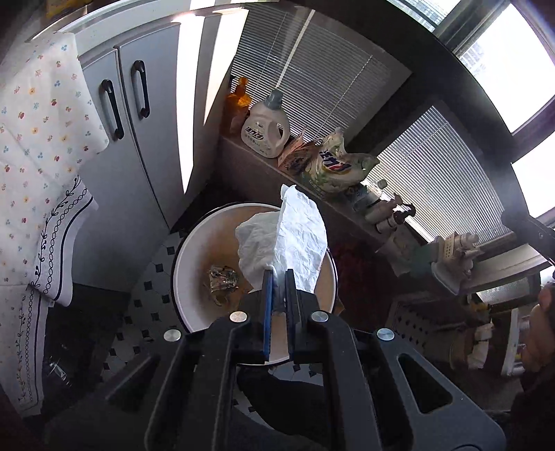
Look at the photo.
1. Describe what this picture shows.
A dark gripper holds a crumpled white sheet over a round white bin on the floor, with bottles and other items beside it and grey cabinet doors nearby.
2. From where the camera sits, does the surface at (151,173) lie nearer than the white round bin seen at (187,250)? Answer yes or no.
no
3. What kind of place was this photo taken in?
An indoor room with cabinets
